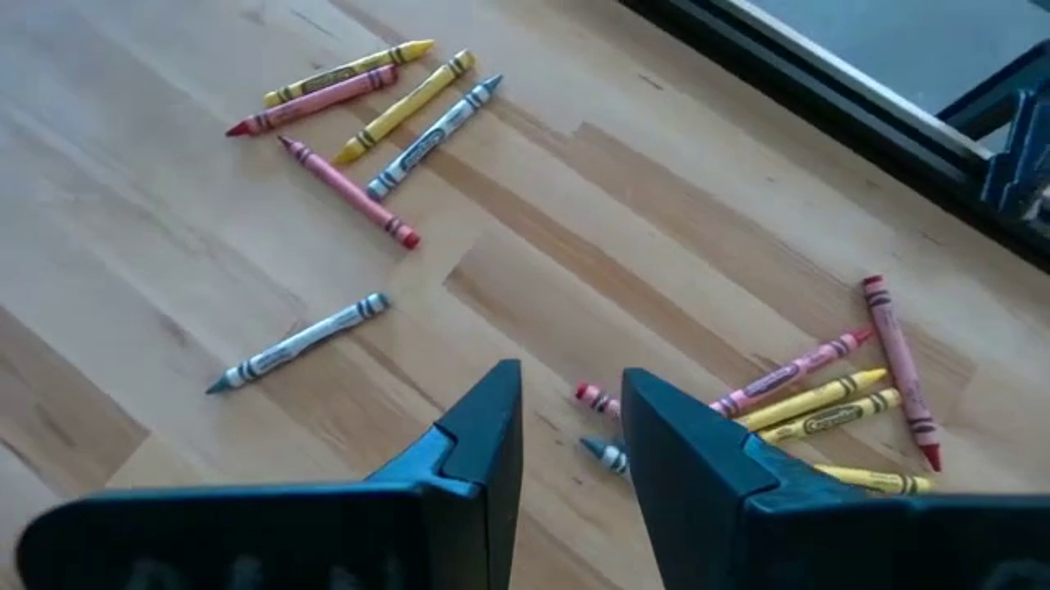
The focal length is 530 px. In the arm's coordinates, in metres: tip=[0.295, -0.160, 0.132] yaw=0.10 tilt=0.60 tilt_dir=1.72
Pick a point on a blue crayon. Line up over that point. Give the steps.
Blue crayon: at (384, 182)
Going straight down, the gripper lands at: (566, 408)
Offset right in the picture ≈ -0.090 m
Offset up in the picture ≈ 0.108 m
Picture right, in the arm's axes = (cos(yaw), sin(yaw)) = (cos(0.10), sin(0.10)) = (0.995, 0.100)
Picture up, in the arm's axes = (-sin(yaw), cos(yaw)) = (-0.100, 0.995)
Move = offset right · picture right + offset up · picture up = -0.090 · (0.995, 0.100) + 0.108 · (-0.100, 0.995) = (-0.100, 0.098) m
New position = tip + move = (0.295, -0.160) + (-0.100, 0.098) = (0.195, -0.062) m
Distance to move = √((-0.100)² + 0.098²) = 0.140 m
Lined up before the move (within 0.02 m)? 0.140 ≥ 0.02, so no
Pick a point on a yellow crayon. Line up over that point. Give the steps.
Yellow crayon: at (399, 112)
Going straight down, the gripper lands at: (566, 408)
Offset right in the picture ≈ -0.085 m
Offset up in the picture ≈ 0.147 m
Picture right, in the arm's axes = (cos(yaw), sin(yaw)) = (cos(0.10), sin(0.10)) = (0.995, 0.100)
Picture up, in the arm's axes = (-sin(yaw), cos(yaw)) = (-0.100, 0.995)
Move = offset right · picture right + offset up · picture up = -0.085 · (0.995, 0.100) + 0.147 · (-0.100, 0.995) = (-0.099, 0.138) m
New position = tip + move = (0.295, -0.160) + (-0.099, 0.138) = (0.196, -0.022) m
Distance to move = √((-0.099)² + 0.138²) = 0.170 m
Lined up before the move (within 0.02 m)? 0.170 ≥ 0.02, so no
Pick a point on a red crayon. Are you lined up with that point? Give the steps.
Red crayon: at (312, 161)
Going straight down, the gripper lands at: (566, 408)
Offset right in the picture ≈ -0.127 m
Offset up in the picture ≈ 0.119 m
Picture right, in the arm's axes = (cos(yaw), sin(yaw)) = (cos(0.10), sin(0.10)) = (0.995, 0.100)
Picture up, in the arm's axes = (-sin(yaw), cos(yaw)) = (-0.100, 0.995)
Move = offset right · picture right + offset up · picture up = -0.127 · (0.995, 0.100) + 0.119 · (-0.100, 0.995) = (-0.138, 0.106) m
New position = tip + move = (0.295, -0.160) + (-0.138, 0.106) = (0.157, -0.054) m
Distance to move = √((-0.138)² + 0.106²) = 0.174 m
Lined up (within 0.02 m)? 0.174 ≥ 0.02, so no
